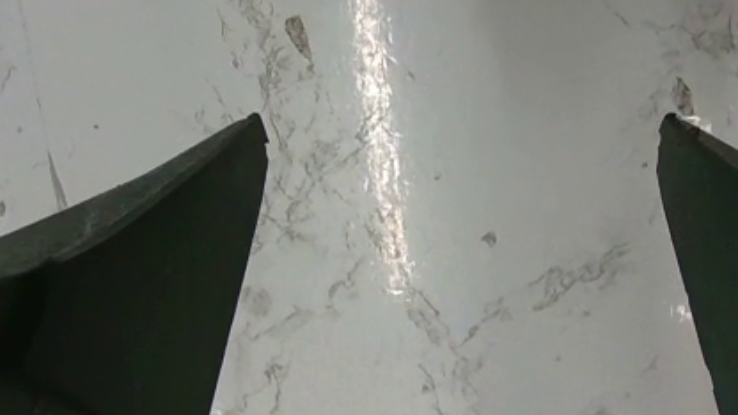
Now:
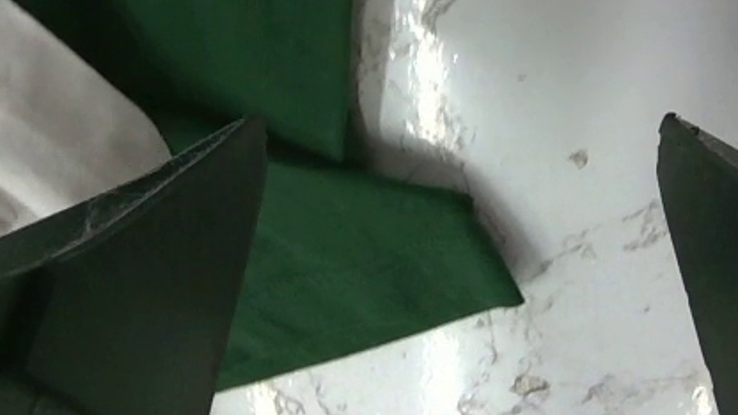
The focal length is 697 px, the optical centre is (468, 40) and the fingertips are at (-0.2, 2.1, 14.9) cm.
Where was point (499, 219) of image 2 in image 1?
[431, 296]
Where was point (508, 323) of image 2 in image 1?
[448, 385]
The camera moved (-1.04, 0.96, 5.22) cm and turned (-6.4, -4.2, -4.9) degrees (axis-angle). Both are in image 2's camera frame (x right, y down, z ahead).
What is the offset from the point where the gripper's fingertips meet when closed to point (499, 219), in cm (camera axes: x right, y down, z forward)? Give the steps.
In image 1: (431, 296)
Lens distortion: small
Corrected for the turn = (431, 296) rotated by (6.4, 4.2, 4.9) degrees = (465, 209)
Disparity in x = 465 − 499 = -34 px
Pixels from centre = 465 − 468 = -3 px
Depth = (focal length × move right − pixels from centre × move ahead) ÷ disparity = (697 × (-1.04) − (-3) × 5.22) ÷ (-34) = (-724.88 − (-15.66)) ÷ (-34) = -709.22 ÷ (-34) = 20.9 cm
Right of the camera = (x − centre x) × depth ÷ focal length = (499 − 468) × 20.9 ÷ 697 = 0.9 cm
Down from the camera = (y − centre y) × depth ÷ focal length = (219 − 40) × 20.9 ÷ 697 = 5.4 cm
Offset = (right, down, depth) − fingertips = (0.9, 5.4, 20.9) − (-0.2, 2.1, 14.9) = (1.1, 3.3, 6.0) cm
Would closing now pinch that exact spot? no
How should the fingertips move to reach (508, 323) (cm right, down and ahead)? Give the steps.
In image 1: (448, 385)
Lens distortion: small
Corrected for the turn = (448, 385) rotated by (6.4, 4.2, 4.9) degrees = (474, 292)
Disparity in x = 474 − 508 = -34 px
Pixels from centre = 474 − 468 = 6 px
Depth = (focal length × move right − pixels from centre × move ahead) ÷ disparity = (697 × (-1.04) − 6 × 5.22) ÷ (-34) = (-724.88 − 31.32) ÷ (-34) = -756.2 ÷ (-34) = 22.2 cm
Right of the camera = (x − centre x) × depth ÷ focal length = (508 − 468) × 22.2 ÷ 697 = 1.3 cm
Down from the camera = (y − centre y) × depth ÷ focal length = (323 − 40) × 22.2 ÷ 697 = 9.0 cm
Offset = (right, down, depth) − fingertips = (1.3, 9.0, 22.2) − (-0.2, 2.1, 14.9) = (1.5, 6.9, 7.3) cm
Would closing now pinch that exact spot? no
